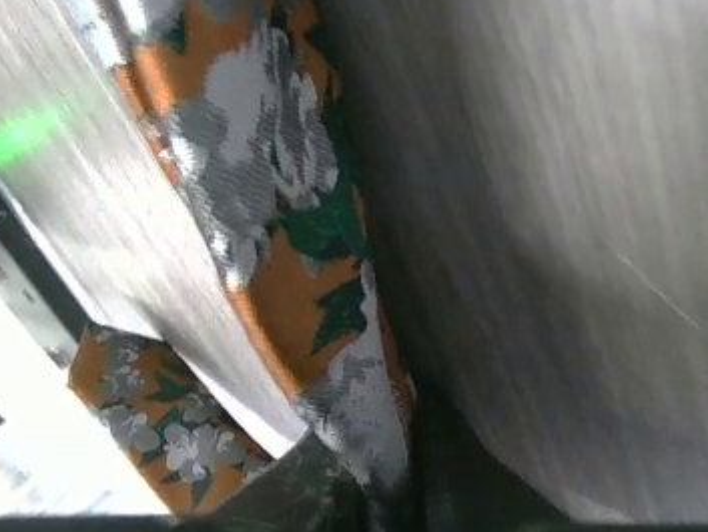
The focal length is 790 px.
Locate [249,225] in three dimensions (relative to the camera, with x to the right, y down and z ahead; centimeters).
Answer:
(-1.1, -0.4, 8.7)

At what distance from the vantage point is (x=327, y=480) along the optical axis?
0.312 feet

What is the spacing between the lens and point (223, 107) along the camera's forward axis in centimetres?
8.2

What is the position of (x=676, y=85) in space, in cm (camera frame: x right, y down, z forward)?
(3.1, -1.7, 7.3)

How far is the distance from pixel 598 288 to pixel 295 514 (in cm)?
4.6

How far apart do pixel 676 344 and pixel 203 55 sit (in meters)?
0.064

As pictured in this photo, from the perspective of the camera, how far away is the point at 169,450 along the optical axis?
0.233 meters

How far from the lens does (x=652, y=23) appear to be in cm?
7.1

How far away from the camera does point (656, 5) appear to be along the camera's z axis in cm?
7.0

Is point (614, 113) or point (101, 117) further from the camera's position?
point (101, 117)

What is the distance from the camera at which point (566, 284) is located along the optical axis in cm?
10.2

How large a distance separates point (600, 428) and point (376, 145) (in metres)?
0.054

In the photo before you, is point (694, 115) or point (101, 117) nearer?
point (694, 115)

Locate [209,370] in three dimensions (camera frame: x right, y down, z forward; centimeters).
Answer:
(-4.4, 3.2, 24.3)

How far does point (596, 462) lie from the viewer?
0.123 meters

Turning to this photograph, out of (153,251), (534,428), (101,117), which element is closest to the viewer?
(534,428)

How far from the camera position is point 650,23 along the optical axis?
0.071 meters

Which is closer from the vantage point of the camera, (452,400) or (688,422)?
(688,422)

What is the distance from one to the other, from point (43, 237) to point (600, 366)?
0.744ft

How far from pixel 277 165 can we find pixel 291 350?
0.022 metres

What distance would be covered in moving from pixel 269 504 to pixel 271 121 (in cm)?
4.2

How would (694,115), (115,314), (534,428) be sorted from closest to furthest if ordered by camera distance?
(694,115), (534,428), (115,314)

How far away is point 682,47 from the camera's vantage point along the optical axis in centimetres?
7.0
